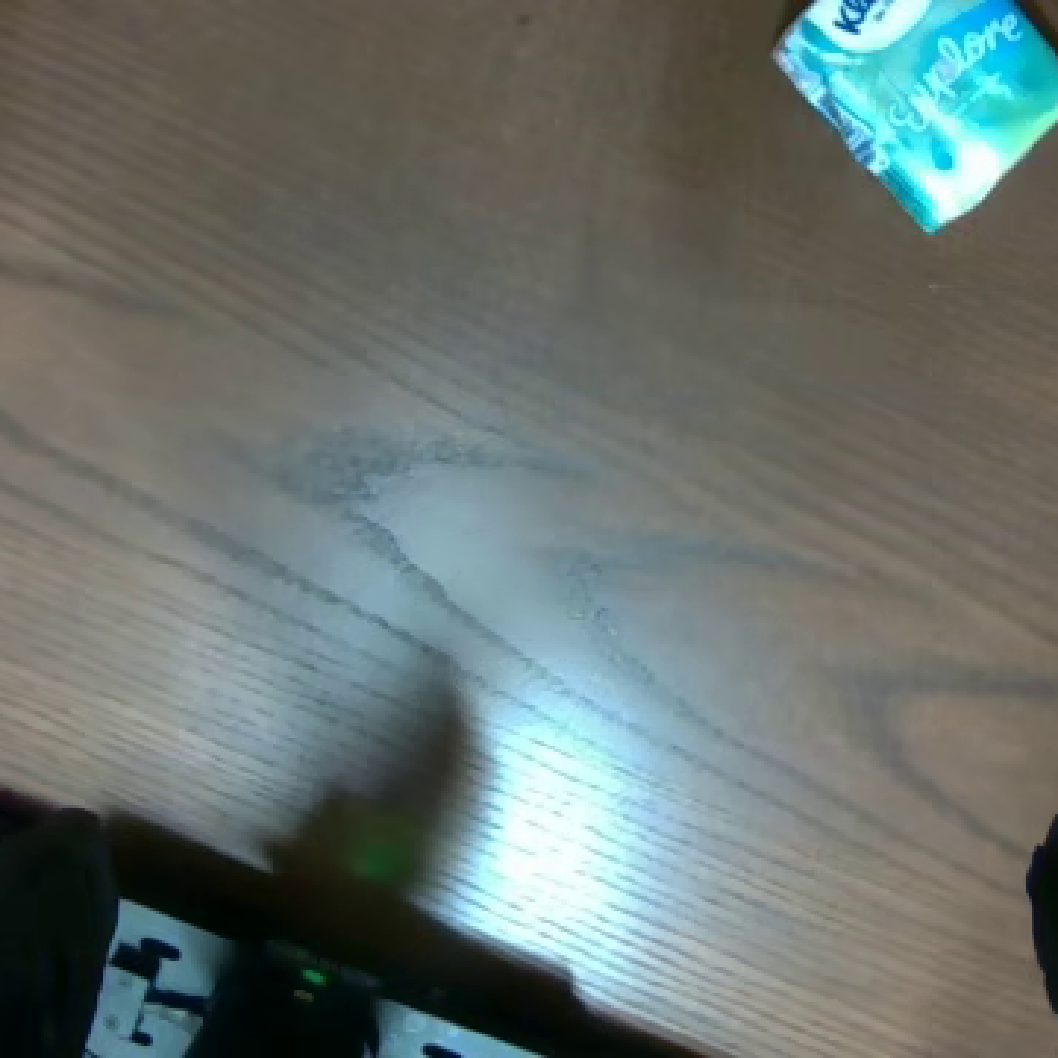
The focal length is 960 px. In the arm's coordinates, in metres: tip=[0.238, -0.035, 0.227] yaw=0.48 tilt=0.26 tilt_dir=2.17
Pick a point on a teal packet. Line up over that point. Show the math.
Teal packet: pixel (938, 83)
Where the gripper would land: (579, 494)
Error right in the image: about 0.101 m
Error up in the image: about 0.124 m
Image right, in the arm's axes = (cos(yaw), sin(yaw)) = (cos(0.48), sin(0.48)) = (0.887, 0.462)
Image up, in the arm's axes = (-sin(yaw), cos(yaw)) = (-0.462, 0.887)
Move = error right * image right + error up * image up = 0.101 * (0.887, 0.462) + 0.124 * (-0.462, 0.887) = (0.032, 0.157) m
Goal = tip + move = (0.238, -0.035) + (0.032, 0.157) = (0.270, 0.122) m
Distance to move = sqrt(0.032^2 + 0.157^2) = 0.160 m
Lined up before the move (within 0.02 m)? 0.160 >= 0.02, so no
